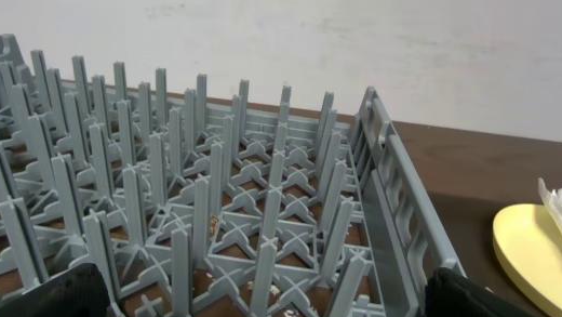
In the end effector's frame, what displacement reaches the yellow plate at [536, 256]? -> right: 10.7 inches, then down: 6.6 inches, then forward: 7.9 inches
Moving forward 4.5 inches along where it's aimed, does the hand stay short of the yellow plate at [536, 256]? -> yes
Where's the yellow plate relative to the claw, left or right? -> right
